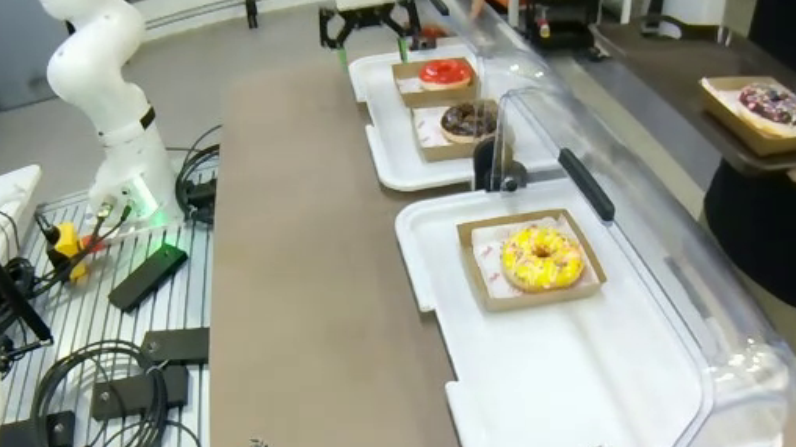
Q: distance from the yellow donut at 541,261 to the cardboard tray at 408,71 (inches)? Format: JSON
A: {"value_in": 22.3}
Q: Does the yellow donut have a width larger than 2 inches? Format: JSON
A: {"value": true}
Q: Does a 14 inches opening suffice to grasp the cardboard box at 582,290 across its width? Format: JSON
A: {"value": true}
